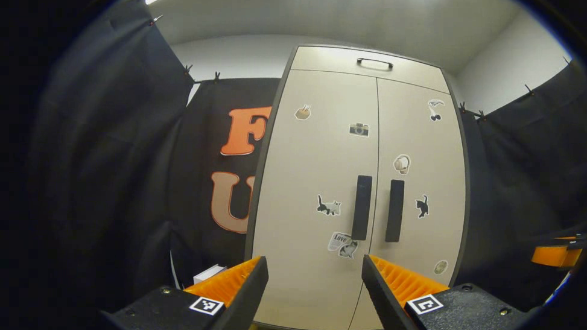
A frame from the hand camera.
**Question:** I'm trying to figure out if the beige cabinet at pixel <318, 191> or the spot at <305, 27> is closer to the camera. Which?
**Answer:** the beige cabinet at pixel <318, 191>

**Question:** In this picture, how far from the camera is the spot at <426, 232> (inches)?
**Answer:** roughly 13.4 inches

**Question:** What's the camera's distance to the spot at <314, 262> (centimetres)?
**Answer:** roughly 37.6 centimetres

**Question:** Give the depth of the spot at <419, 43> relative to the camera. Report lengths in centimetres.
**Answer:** roughly 137.7 centimetres

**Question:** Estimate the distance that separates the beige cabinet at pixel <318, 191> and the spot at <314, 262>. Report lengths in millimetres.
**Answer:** roughly 185 millimetres

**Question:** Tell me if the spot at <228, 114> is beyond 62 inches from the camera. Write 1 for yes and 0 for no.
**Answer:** 0

